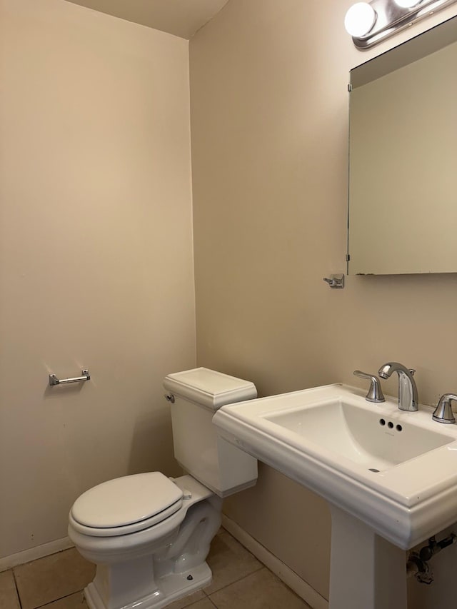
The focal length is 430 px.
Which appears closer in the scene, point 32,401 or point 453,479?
point 453,479

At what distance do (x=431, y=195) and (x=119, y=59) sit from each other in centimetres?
160

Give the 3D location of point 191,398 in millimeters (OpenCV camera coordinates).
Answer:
(-148, 377, 1733)

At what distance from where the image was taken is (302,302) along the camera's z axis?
1601 millimetres

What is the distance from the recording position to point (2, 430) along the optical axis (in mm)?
1809

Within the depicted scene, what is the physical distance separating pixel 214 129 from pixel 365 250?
1.10m

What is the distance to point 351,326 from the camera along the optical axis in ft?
4.64

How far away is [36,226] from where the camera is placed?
184 centimetres

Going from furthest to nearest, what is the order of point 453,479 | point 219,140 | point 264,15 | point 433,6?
point 219,140 > point 264,15 > point 433,6 > point 453,479

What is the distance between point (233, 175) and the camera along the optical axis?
6.33 feet

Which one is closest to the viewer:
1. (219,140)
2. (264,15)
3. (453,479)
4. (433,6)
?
(453,479)

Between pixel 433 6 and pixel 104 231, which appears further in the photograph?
pixel 104 231

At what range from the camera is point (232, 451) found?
168 centimetres

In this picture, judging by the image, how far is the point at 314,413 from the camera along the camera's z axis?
4.10ft

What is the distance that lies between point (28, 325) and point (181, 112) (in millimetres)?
1302

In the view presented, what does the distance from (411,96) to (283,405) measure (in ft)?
3.08

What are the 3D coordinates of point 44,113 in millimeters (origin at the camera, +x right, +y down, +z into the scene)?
(-787, -819, 1841)

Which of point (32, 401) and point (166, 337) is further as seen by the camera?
point (166, 337)

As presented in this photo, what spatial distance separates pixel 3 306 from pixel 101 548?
1022 mm

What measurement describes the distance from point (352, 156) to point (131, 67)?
1.28 metres

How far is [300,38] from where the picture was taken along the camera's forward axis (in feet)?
5.07

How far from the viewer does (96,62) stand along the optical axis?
6.40 ft

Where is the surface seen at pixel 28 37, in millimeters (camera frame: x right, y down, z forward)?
(-832, -1109, 1787)
